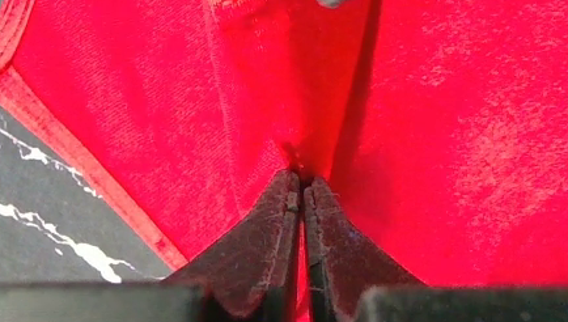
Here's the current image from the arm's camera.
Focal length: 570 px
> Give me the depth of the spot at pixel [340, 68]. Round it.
roughly 0.16 meters
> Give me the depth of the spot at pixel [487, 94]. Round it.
roughly 0.15 meters
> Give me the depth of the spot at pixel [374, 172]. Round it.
roughly 0.18 meters
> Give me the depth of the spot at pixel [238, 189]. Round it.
roughly 0.20 meters
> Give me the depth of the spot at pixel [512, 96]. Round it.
roughly 0.15 meters
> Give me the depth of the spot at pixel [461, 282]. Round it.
roughly 0.18 meters
